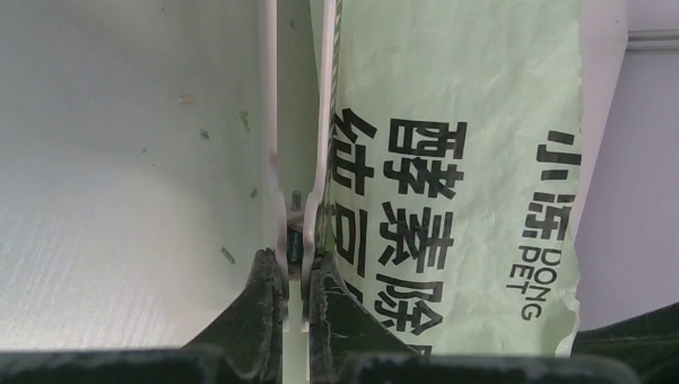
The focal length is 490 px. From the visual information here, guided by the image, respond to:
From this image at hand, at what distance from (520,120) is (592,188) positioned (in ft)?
2.593

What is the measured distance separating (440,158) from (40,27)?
0.126 m

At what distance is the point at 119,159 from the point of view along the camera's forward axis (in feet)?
0.522

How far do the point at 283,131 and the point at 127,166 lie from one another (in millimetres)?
78

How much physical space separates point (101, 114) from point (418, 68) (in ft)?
0.334

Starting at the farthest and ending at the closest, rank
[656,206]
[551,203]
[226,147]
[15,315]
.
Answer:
[656,206] > [226,147] > [551,203] > [15,315]

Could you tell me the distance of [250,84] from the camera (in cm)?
20.1

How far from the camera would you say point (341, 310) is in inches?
3.75

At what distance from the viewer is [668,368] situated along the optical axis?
215mm

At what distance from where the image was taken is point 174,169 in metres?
0.177

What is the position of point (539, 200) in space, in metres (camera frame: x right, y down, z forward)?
(0.068, 0.003, 0.170)

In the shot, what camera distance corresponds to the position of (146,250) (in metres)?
0.173

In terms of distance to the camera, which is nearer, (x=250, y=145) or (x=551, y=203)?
(x=551, y=203)

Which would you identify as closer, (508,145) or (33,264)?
(33,264)

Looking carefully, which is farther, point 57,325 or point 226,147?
point 226,147

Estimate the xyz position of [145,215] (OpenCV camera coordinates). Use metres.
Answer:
(-0.070, 0.008, 0.170)

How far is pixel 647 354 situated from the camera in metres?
0.208

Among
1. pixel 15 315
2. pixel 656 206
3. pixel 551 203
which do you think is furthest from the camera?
pixel 656 206

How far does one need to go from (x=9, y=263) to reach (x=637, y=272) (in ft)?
2.830

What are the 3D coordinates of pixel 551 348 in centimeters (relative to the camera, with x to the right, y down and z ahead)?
(7.9, 5.9, 18.6)

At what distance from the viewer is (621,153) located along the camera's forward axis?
0.853m

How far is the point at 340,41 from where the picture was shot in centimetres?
14.6

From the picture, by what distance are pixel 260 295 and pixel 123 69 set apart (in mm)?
98
